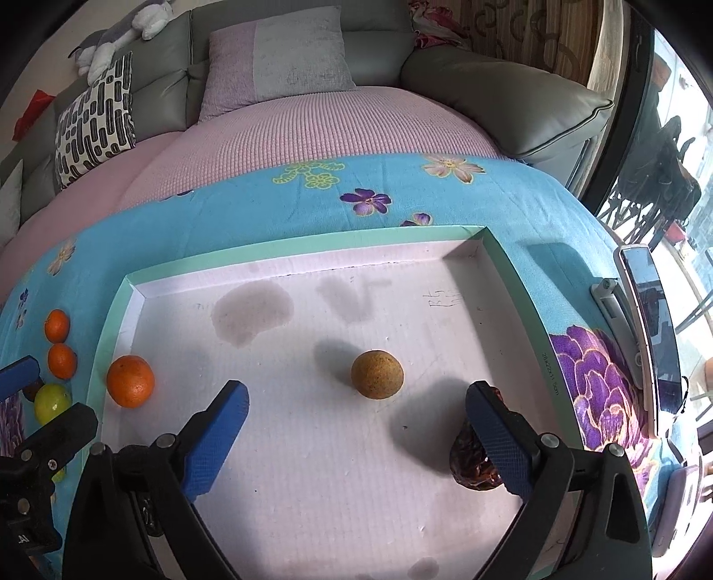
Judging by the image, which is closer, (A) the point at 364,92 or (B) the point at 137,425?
(B) the point at 137,425

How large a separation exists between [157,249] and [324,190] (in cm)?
18.6

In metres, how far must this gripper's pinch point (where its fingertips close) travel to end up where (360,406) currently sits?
0.021

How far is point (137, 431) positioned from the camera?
0.411 feet

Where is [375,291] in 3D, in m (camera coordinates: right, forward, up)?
(0.014, 0.184, 0.010)

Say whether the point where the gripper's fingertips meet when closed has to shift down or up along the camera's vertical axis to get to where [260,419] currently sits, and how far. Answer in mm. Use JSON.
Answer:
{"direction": "down", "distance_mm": 26}

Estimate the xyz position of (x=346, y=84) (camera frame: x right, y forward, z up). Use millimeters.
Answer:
(-21, 501, 541)

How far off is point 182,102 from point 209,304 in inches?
35.70

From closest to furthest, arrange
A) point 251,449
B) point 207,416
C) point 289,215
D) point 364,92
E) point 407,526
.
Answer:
point 207,416 → point 407,526 → point 251,449 → point 289,215 → point 364,92

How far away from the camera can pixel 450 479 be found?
4.58 inches

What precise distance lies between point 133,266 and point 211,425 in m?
0.246

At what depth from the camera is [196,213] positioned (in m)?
0.251

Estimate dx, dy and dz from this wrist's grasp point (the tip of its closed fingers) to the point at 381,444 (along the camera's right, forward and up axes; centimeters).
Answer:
(1.2, 0.0, -3.5)

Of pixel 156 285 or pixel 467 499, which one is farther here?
pixel 156 285

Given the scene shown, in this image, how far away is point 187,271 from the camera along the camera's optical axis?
0.571 ft

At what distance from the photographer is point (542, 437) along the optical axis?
6.4cm

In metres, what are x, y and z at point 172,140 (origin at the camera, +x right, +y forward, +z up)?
(-0.563, 0.585, 0.514)

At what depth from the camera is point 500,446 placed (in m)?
0.074

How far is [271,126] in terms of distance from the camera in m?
0.377

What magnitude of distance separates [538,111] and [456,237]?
38.4cm

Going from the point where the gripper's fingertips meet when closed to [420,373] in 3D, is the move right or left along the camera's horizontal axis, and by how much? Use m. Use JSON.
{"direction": "right", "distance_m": 0.037}

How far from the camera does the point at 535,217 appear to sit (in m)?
0.235

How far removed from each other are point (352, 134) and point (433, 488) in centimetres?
42.5

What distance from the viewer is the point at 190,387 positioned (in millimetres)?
146

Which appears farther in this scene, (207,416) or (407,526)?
(407,526)

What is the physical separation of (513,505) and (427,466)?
0.197 feet

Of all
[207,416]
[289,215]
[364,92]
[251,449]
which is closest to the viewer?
[207,416]
